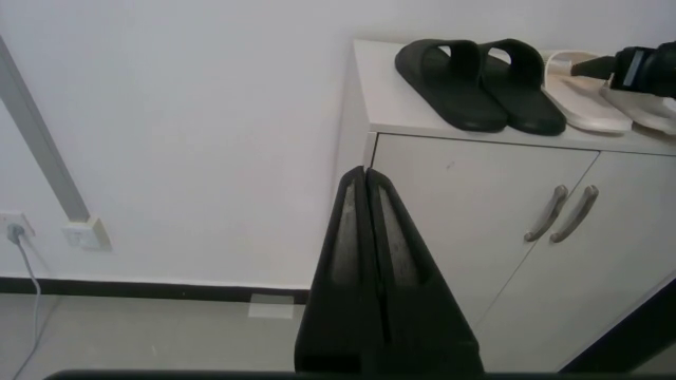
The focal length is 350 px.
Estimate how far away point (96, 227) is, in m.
0.651
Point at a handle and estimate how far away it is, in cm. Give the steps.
Pixel: (557, 238)
Opposite edges: (556, 242), (596, 187)
Apparent size = sqrt((596 - 556)^2 + (242 - 187)^2) = 68 px
Real size ≈ 7.4 cm
Depth = focal length * real size / apparent size = 350 * 7.4 / 68 = 38.1 cm
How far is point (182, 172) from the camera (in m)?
0.593
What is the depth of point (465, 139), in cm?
28.9
